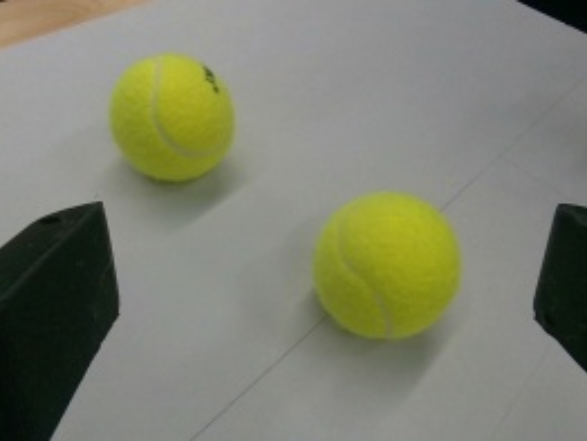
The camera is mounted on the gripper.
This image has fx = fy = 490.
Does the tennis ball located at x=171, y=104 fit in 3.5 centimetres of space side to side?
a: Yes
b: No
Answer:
b
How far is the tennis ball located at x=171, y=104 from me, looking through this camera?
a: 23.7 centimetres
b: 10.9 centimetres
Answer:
a
